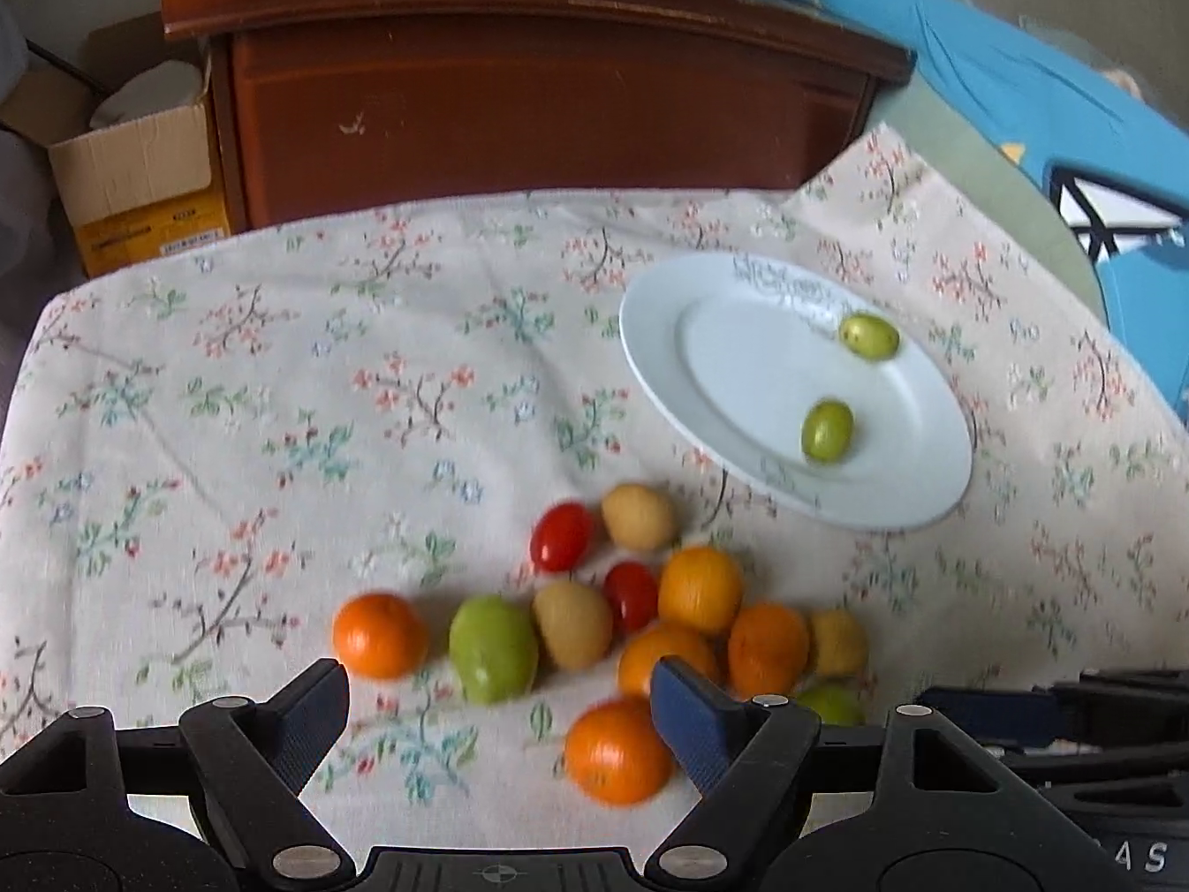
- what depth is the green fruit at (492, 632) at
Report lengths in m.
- 0.199 m
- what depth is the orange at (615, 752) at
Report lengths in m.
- 0.175 m
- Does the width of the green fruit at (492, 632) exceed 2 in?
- no
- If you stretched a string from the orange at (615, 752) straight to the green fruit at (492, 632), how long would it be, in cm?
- 5.2 cm
